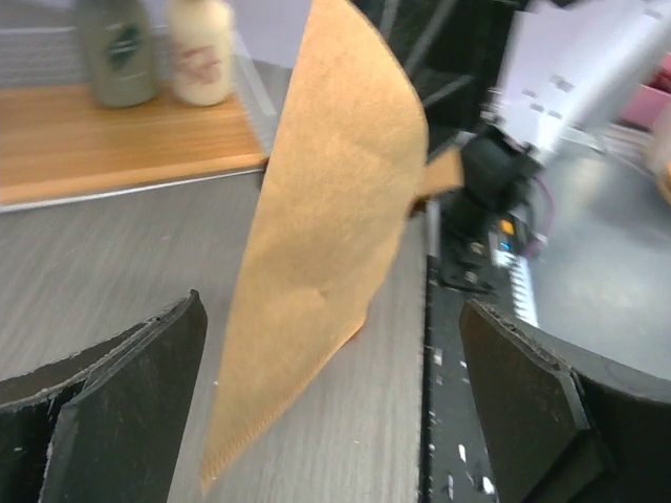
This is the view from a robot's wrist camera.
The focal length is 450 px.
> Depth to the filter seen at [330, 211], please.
Around 10.5 centimetres
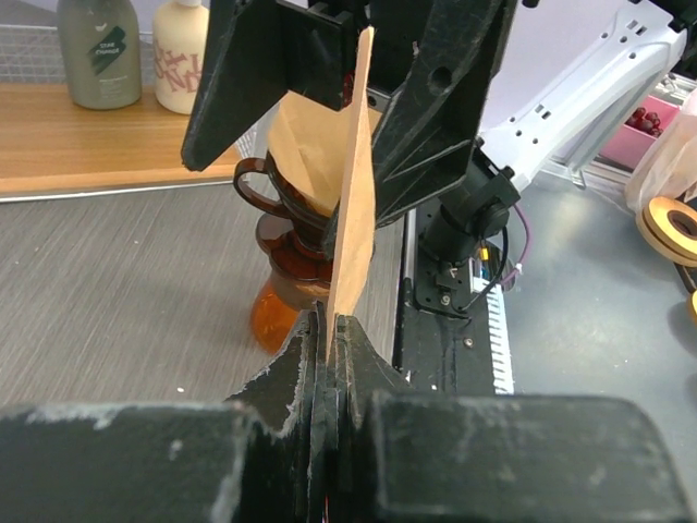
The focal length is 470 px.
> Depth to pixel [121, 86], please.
Around 56.6 centimetres
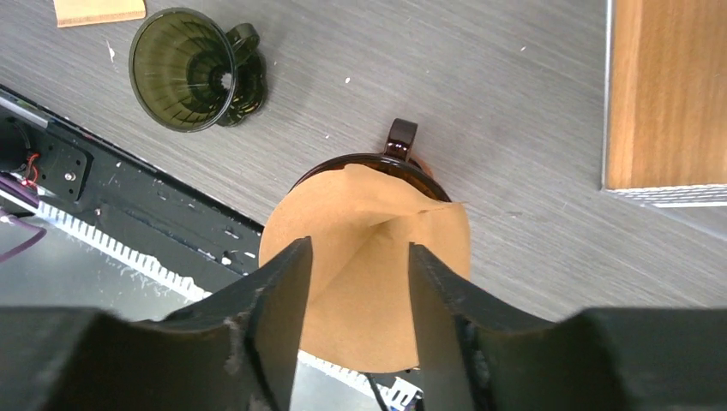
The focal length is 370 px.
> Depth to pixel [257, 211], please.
Around 43.5 centimetres
